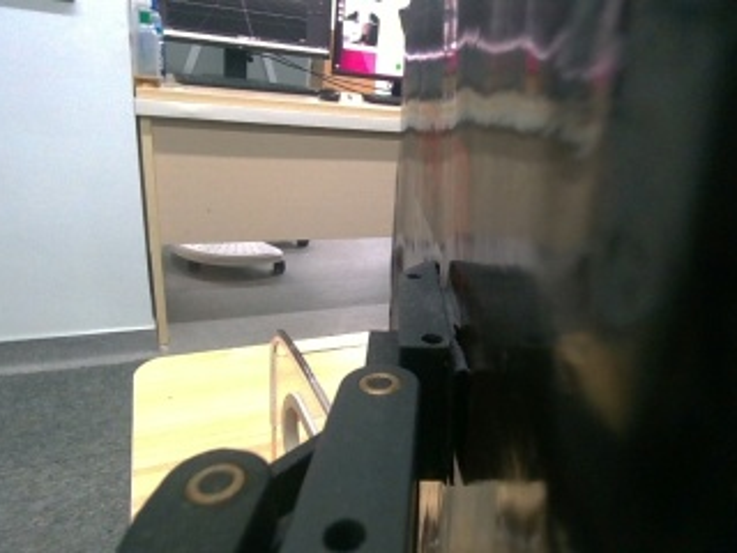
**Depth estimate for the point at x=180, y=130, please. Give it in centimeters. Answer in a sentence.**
The point at x=180, y=130 has a depth from the camera of 132.8 centimeters.

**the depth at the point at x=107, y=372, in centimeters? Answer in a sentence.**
The distance from the camera to the point at x=107, y=372 is 139.9 centimeters.

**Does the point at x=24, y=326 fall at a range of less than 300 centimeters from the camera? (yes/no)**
yes

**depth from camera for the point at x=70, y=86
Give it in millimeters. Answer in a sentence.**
The point at x=70, y=86 appears at a camera distance of 1204 millimeters.

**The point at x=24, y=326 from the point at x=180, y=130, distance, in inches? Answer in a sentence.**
The direct distance between the point at x=24, y=326 and the point at x=180, y=130 works out to 26.1 inches.

